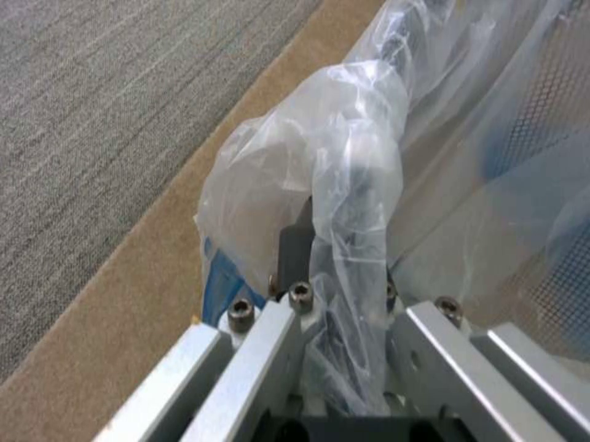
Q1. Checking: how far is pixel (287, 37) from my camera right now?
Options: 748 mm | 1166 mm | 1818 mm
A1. 748 mm

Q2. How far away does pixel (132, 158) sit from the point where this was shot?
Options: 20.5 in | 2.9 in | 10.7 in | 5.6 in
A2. 20.5 in

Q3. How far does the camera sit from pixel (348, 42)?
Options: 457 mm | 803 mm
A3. 803 mm

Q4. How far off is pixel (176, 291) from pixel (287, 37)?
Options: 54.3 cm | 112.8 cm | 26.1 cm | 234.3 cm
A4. 54.3 cm

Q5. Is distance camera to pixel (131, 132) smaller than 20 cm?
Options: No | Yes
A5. No

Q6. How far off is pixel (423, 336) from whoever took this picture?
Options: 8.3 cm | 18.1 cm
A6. 8.3 cm

